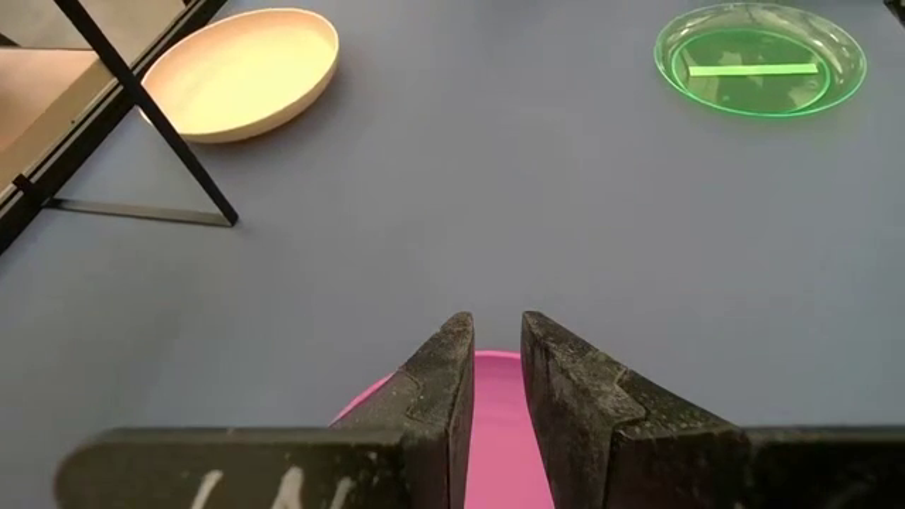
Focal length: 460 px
**Question:** Move the end effector until it points at the pink plate seen at <506, 480> — how far in each direction, sideways and vertical?
**Answer:** right by 1.6 centimetres and down by 13.4 centimetres

**Question:** How far in the gripper's pointing direction does the pink plate seen at <506, 480> lie beyond the fingertips?
**Answer:** about 8.8 centimetres

